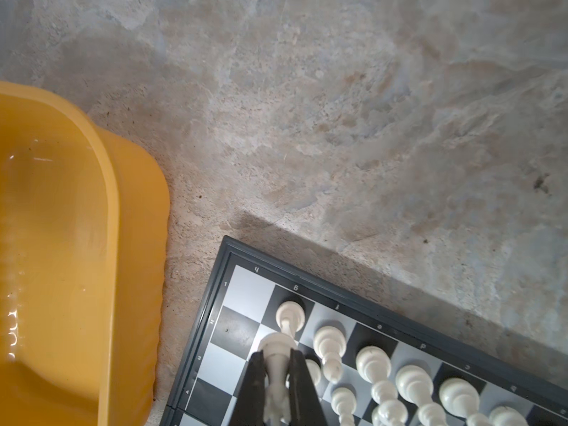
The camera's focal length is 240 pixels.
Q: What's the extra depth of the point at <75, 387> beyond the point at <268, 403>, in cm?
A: 11.6
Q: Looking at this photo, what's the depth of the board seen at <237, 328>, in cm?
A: 15.4
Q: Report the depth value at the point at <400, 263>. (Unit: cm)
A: 16.1
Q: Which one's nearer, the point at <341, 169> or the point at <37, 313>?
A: point at <341, 169>
